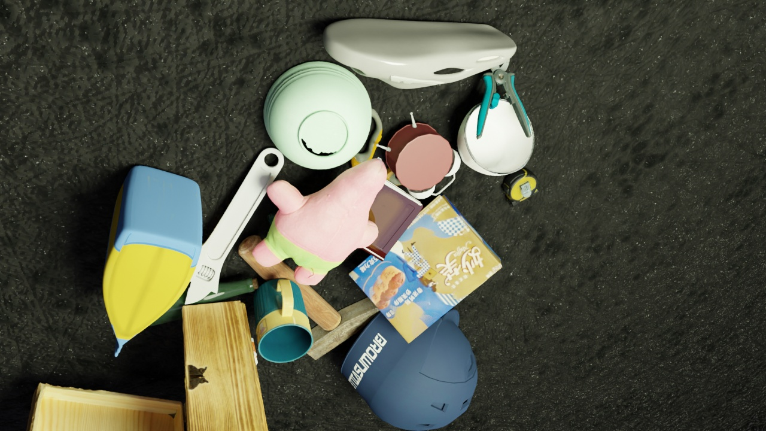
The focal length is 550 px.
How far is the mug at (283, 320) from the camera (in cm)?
85.2
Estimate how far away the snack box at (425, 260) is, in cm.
92.0
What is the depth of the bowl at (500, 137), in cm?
83.9
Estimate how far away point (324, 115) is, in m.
0.700
